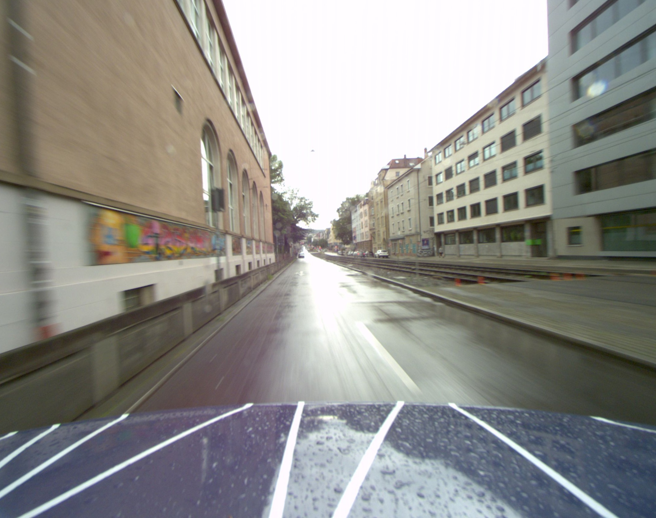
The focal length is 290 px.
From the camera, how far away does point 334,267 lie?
77.9ft

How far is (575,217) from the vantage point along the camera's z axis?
79.4 ft

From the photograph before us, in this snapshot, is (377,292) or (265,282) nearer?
(377,292)

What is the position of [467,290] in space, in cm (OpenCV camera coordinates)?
(415, 95, 936)

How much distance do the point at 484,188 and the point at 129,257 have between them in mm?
36994

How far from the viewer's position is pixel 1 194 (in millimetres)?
3651

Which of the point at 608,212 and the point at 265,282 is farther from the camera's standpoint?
the point at 608,212

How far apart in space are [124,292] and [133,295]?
74 cm

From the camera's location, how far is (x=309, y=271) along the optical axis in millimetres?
19893

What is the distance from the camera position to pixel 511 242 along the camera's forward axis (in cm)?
3108

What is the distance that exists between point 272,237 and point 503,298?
1295 inches

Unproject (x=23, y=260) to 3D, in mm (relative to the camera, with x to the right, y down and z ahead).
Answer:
(-4465, 32, 3894)

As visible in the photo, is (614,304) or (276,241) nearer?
(614,304)

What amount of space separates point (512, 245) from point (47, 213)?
3511 cm

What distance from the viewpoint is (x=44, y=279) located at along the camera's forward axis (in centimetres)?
425

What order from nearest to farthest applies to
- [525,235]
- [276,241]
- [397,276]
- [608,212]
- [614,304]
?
[614,304] < [397,276] < [608,212] < [525,235] < [276,241]

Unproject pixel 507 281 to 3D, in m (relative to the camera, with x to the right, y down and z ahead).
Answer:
(6.29, 0.79, 11.14)

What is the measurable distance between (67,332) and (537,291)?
11.0 meters

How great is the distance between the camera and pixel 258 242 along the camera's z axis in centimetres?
2673

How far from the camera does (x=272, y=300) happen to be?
10024 millimetres

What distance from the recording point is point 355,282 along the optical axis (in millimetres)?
12991

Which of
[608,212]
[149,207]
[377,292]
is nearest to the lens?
[149,207]

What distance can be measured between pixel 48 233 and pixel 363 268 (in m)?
17.8
